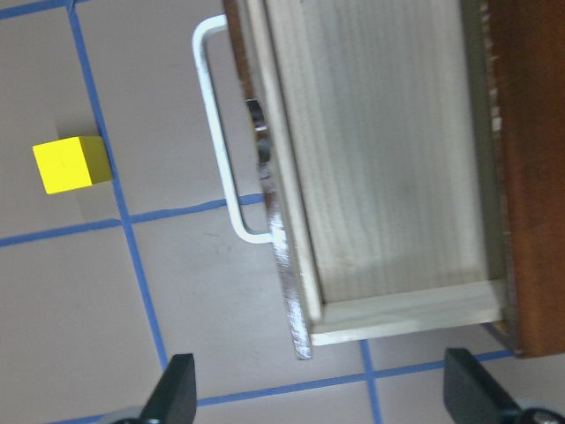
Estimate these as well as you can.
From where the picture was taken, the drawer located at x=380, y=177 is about 333 mm away.
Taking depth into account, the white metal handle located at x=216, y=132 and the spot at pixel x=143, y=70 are 101 mm apart.
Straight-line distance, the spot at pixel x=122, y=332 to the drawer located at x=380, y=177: 356 mm.
